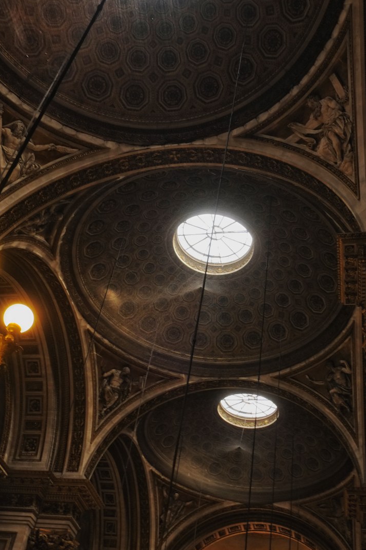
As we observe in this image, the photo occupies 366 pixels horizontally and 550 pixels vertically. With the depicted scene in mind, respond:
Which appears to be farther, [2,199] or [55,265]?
[55,265]

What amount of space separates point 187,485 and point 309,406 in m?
6.14

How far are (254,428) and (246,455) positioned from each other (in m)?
3.19

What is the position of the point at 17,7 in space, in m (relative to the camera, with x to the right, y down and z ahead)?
(-2.80, -4.52, 12.17)

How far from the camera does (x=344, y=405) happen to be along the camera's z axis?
53.3 feet

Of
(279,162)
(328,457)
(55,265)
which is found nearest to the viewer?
(279,162)

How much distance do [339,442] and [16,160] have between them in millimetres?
13072

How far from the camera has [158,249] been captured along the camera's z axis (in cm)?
1625

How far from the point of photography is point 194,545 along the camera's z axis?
21718 mm

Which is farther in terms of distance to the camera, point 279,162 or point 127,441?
point 127,441

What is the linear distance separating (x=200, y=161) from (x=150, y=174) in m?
1.28

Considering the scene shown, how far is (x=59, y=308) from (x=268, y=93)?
678cm

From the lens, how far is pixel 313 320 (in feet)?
53.4

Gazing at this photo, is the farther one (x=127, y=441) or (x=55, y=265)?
(x=127, y=441)

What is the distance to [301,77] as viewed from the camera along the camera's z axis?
465 inches

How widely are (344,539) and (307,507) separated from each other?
139 cm

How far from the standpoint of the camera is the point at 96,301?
16467 mm

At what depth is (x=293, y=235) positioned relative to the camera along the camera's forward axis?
15.1 metres

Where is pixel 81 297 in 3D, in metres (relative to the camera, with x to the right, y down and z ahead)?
(-2.32, 0.51, 16.16)

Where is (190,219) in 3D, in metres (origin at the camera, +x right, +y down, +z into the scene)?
(0.17, -1.28, 16.30)

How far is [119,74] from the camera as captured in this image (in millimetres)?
13018

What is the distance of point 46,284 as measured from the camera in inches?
609

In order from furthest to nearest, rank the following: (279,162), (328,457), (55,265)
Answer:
(328,457) > (55,265) > (279,162)
